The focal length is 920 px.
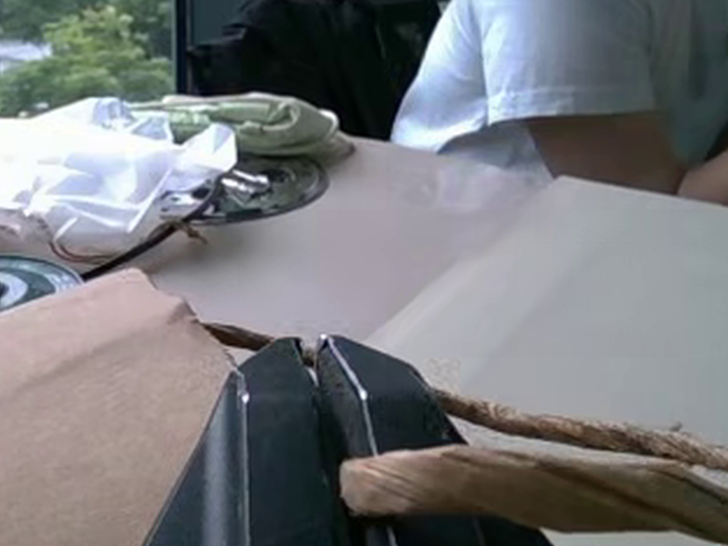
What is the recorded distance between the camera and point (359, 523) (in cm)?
6.4

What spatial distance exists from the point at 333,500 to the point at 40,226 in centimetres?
54.1

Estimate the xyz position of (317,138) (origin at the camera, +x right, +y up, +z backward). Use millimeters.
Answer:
(-40, 109, -762)

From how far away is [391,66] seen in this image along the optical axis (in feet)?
3.231

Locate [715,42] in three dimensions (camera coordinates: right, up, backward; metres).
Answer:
(0.329, 0.217, -0.935)

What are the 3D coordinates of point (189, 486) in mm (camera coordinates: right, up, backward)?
(-13, -16, -68)

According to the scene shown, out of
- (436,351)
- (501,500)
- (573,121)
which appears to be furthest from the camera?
(573,121)

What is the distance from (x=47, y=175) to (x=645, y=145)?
1.758ft

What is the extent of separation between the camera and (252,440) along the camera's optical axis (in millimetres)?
70

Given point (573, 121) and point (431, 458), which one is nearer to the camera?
point (431, 458)

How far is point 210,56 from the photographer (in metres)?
0.920

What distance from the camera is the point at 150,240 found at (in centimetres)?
59.2

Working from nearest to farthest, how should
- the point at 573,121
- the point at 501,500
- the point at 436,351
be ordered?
1. the point at 501,500
2. the point at 436,351
3. the point at 573,121

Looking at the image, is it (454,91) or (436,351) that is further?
(454,91)

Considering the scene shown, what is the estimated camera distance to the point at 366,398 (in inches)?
3.00

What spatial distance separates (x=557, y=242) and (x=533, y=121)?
0.292 metres

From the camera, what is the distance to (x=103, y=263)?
0.575 meters

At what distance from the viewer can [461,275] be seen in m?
0.547

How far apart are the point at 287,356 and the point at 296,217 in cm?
57.3

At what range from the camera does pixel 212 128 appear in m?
0.652

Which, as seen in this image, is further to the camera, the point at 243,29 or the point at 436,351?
the point at 243,29

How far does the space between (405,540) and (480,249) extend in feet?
1.726
